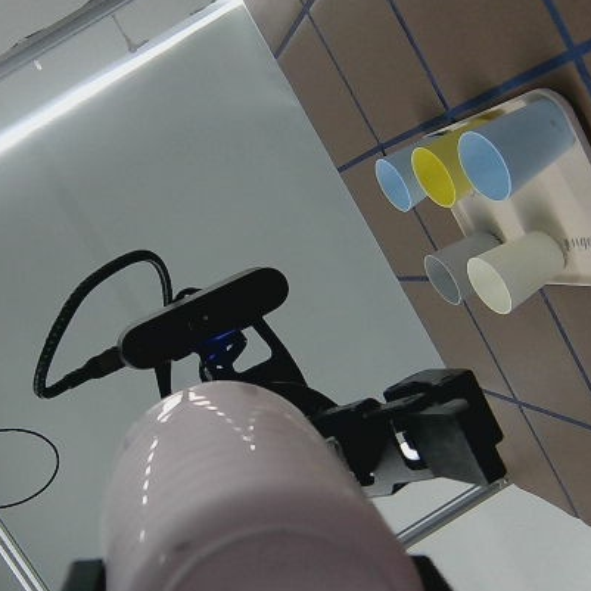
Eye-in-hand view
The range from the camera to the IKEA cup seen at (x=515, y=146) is 0.632 m.
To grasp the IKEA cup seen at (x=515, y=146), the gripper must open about 0.064 m.
